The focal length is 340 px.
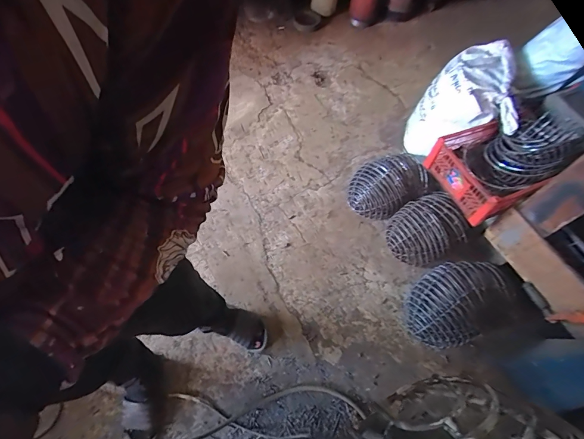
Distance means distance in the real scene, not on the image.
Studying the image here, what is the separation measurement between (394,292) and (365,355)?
0.250 meters

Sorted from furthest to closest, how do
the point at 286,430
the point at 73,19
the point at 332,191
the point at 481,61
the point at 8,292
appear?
the point at 332,191 > the point at 481,61 > the point at 286,430 > the point at 8,292 > the point at 73,19

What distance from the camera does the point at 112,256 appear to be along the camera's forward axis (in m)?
0.256

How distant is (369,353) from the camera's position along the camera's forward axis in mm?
1143

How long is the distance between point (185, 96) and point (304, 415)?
3.522ft

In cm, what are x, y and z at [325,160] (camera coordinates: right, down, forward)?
(14.9, -26.6, 151.8)

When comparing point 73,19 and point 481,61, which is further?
point 481,61

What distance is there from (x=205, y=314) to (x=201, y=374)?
407mm

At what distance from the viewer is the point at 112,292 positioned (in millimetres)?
254

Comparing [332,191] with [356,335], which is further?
[332,191]

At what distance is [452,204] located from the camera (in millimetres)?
1229

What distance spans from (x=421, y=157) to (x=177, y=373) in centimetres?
121.3

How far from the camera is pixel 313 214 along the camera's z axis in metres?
1.376

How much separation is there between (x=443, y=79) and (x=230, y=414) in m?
1.397

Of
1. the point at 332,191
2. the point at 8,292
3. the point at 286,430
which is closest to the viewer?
the point at 8,292

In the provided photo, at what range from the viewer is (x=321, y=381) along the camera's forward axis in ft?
3.571

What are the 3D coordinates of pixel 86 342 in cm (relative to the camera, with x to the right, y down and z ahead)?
(-14.7, 8.8, 24.1)

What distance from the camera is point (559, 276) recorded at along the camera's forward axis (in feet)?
3.466

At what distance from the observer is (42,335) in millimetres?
219

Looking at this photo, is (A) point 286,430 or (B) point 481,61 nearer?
(A) point 286,430

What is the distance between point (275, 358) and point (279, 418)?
17.0cm

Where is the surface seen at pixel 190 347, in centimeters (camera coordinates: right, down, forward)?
(-34.0, 42.7, 113.0)

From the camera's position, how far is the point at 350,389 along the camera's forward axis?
3.532ft
